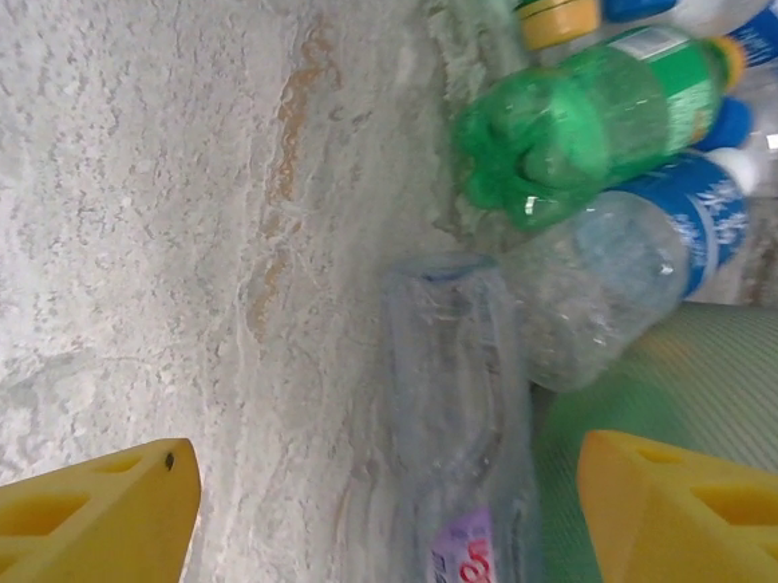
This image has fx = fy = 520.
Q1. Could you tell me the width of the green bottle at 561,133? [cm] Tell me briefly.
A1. I'd estimate 5.5 centimetres.

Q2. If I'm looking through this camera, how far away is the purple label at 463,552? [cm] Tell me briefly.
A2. 18.8 centimetres.

